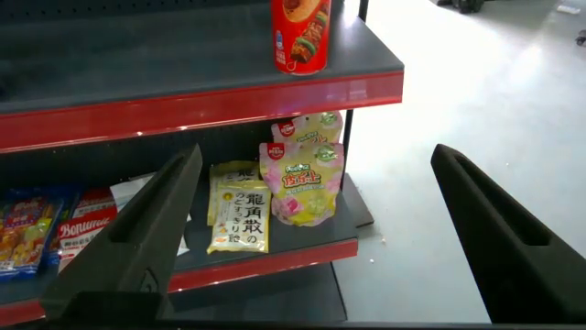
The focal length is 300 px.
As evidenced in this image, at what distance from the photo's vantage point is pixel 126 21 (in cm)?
50.7

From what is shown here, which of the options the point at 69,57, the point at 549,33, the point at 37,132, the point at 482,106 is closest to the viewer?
the point at 37,132

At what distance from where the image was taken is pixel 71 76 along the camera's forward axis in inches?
14.31

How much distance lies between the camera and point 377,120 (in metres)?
1.785

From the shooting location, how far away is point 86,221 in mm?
669

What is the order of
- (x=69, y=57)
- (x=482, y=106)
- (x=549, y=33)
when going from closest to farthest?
(x=69, y=57)
(x=482, y=106)
(x=549, y=33)

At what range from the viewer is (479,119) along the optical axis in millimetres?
1795

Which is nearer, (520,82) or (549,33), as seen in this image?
(520,82)

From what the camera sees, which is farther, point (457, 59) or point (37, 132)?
point (457, 59)

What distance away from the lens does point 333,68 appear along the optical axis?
14.31 inches

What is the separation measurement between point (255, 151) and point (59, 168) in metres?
0.477

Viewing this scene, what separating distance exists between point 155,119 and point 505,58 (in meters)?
2.630

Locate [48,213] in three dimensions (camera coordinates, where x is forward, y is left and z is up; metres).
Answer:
(0.688, 0.561, -0.109)

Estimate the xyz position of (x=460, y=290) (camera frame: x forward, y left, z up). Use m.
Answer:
(1.126, -0.612, -0.462)

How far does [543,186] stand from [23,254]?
1972 millimetres

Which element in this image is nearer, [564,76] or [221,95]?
[221,95]

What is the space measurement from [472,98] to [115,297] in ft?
7.315

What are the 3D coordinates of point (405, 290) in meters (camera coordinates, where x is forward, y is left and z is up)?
(1.125, -0.409, -0.462)

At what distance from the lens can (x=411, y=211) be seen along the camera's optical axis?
1363 millimetres

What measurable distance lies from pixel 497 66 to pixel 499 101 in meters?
0.409

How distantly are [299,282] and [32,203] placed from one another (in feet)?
2.503

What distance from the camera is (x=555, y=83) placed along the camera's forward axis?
6.612ft

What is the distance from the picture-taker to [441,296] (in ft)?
3.644
